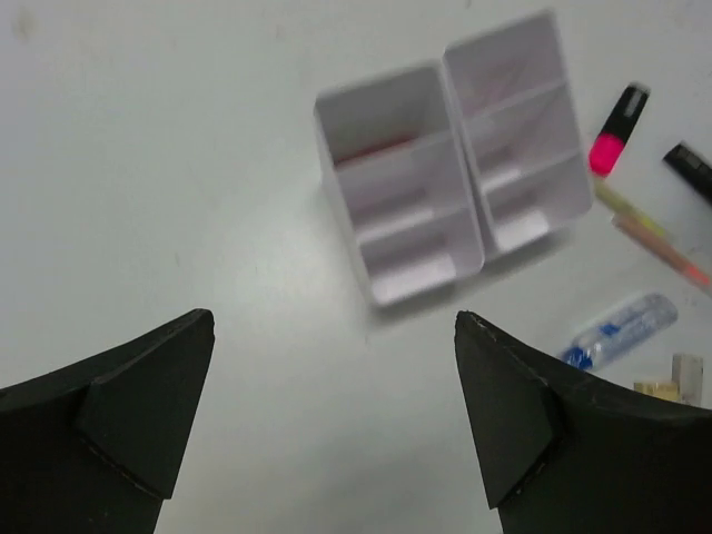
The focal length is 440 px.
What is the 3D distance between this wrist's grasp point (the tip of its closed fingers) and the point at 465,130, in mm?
238

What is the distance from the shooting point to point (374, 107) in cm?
33.3

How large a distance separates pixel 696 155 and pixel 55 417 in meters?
0.548

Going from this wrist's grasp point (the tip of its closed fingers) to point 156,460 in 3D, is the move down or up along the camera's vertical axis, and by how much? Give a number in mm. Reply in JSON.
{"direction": "down", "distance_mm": 30}

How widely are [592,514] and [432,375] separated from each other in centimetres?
33.4

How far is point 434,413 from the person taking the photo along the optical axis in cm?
39.1

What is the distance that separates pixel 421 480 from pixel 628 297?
0.851 ft

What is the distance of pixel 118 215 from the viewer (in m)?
0.415

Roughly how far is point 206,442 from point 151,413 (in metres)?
0.311

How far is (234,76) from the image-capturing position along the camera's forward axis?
442mm

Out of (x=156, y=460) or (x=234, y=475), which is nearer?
(x=156, y=460)

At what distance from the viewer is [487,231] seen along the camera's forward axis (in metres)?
0.342

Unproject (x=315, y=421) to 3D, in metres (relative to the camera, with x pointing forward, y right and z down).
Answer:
(0.388, -0.029, 0.133)

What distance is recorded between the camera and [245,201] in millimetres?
420

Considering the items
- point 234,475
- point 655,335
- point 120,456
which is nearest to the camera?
point 120,456

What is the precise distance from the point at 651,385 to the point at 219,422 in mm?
389

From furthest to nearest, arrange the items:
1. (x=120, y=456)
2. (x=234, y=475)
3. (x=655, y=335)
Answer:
(x=655, y=335), (x=234, y=475), (x=120, y=456)

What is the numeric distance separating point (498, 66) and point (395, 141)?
4.18 inches

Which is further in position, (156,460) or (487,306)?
(487,306)

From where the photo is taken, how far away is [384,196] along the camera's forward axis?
40.8cm

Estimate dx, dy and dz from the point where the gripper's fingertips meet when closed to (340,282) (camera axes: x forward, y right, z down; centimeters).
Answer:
(25.9, -0.1, -0.7)

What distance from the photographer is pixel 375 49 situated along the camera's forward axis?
45.0cm

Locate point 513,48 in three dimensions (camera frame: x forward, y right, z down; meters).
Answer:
(0.338, 0.130, -0.174)

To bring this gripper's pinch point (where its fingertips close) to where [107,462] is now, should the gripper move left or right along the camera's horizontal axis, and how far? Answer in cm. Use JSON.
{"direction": "left", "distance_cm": 4.3}

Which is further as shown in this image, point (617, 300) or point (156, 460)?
point (617, 300)

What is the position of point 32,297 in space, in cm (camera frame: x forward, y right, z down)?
(40.1, -29.2, 2.5)

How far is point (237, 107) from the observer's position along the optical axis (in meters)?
0.436
